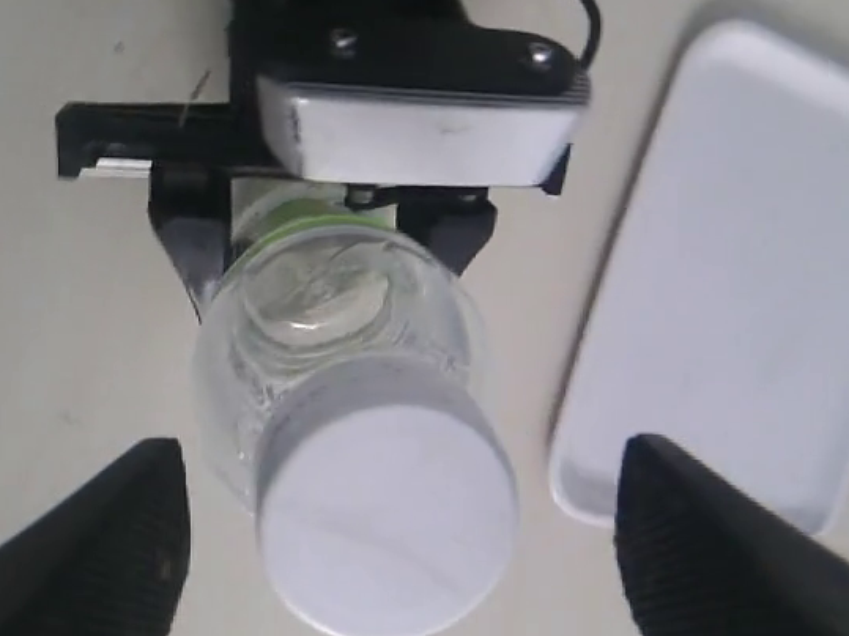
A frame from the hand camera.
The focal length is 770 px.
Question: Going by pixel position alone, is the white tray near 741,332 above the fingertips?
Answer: Yes.

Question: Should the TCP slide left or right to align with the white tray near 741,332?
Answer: Right.

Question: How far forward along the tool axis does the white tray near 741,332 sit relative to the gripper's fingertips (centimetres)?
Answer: 29.4 cm.

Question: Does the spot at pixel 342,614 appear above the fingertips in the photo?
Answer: No.

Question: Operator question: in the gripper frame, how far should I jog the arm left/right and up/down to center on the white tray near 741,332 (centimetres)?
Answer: Right 19.3 cm, down 10.8 cm.

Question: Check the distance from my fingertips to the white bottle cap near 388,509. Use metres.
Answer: 0.004 m.

